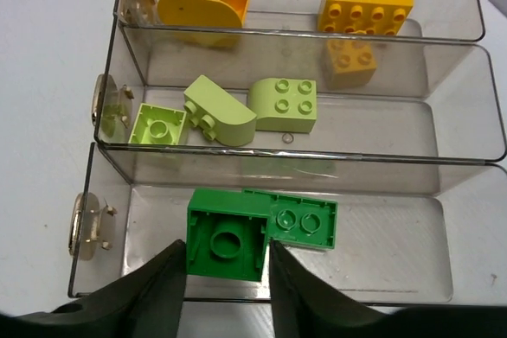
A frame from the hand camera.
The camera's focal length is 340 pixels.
**Does 10 inches of forward motion undershoot the green brick seen at (159, 125), in terms of where the gripper's fingertips end up?
a) Yes b) No**
b

**Does the claw lie to the right of the green brick seen at (159, 125) here?
a) No b) Yes**
b

**Does pushing the gripper 9 inches ahead make its fingertips overshoot the lime green lego seen at (227, 121)?
a) Yes b) No**
a

